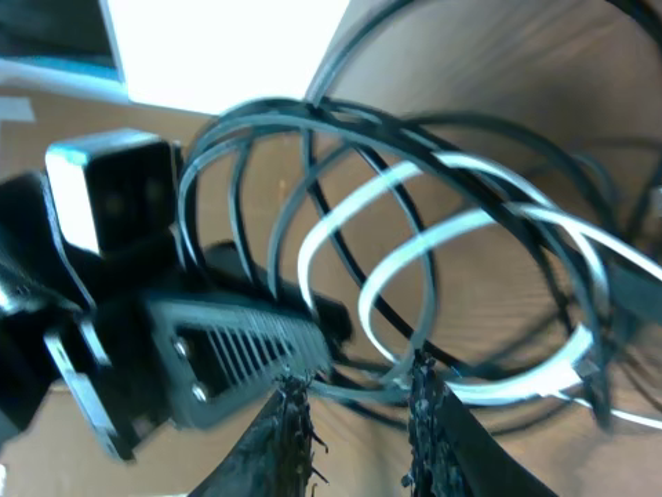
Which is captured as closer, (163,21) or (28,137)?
(163,21)

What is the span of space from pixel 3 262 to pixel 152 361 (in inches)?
4.12

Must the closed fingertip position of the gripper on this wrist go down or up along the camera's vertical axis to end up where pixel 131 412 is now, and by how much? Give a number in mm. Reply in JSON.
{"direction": "down", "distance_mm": 31}

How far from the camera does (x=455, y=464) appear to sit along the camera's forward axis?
6.2 cm

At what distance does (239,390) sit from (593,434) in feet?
0.55

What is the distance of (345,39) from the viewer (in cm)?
66.3

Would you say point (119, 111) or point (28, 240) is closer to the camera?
point (28, 240)

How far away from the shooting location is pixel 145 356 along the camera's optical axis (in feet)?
0.59

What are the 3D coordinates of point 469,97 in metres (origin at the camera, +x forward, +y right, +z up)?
(0.333, 0.105, 0.114)

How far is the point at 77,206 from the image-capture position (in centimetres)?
17.1

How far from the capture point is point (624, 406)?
0.20m

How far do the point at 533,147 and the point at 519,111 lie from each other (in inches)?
1.15

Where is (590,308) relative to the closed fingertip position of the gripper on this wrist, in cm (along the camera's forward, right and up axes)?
(5.2, 8.4, 1.4)

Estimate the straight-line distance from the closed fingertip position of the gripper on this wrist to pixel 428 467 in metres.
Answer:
0.04

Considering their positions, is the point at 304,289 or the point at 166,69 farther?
the point at 166,69

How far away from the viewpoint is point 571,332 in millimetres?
227

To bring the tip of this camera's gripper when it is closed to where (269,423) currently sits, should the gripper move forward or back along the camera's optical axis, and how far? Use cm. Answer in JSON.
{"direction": "back", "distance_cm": 1.9}

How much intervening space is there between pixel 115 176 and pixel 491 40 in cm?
26.8

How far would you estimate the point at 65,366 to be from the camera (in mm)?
174

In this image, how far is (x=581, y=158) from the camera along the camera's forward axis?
228 millimetres

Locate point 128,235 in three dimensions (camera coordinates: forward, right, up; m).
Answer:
(0.184, -0.082, 0.005)

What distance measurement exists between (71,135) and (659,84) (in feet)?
3.33

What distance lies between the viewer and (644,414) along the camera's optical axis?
0.19 metres

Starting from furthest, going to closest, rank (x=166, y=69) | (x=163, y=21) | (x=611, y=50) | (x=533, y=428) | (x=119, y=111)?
(x=119, y=111), (x=166, y=69), (x=163, y=21), (x=533, y=428), (x=611, y=50)

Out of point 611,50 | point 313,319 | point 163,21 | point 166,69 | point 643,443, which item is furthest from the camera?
point 166,69

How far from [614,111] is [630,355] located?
116mm

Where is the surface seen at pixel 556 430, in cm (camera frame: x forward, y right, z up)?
(23.1, 11.9, -9.5)
